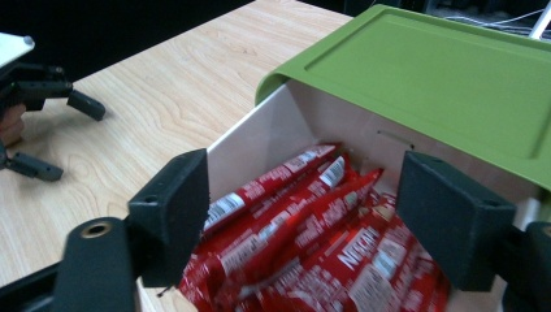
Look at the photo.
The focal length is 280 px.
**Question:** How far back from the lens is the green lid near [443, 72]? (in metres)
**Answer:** About 0.163 metres

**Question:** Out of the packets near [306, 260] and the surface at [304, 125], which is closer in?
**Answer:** The packets near [306, 260]

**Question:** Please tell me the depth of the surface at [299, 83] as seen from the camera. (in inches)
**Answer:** About 7.2 inches

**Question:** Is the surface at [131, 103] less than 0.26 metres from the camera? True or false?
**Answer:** False

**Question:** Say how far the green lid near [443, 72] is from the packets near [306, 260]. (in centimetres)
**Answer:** About 13.2 centimetres

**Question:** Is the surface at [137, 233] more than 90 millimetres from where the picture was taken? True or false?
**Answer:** False

